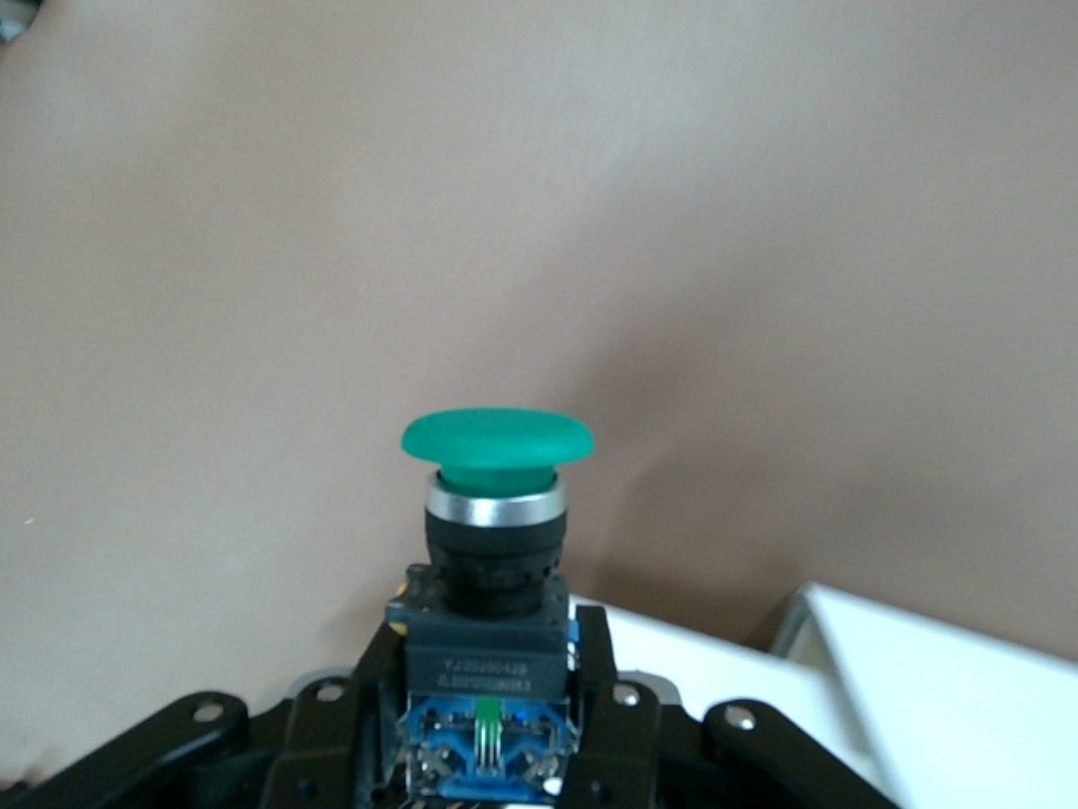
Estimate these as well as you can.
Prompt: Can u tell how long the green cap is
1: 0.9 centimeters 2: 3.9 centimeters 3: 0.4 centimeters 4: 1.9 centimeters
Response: 2

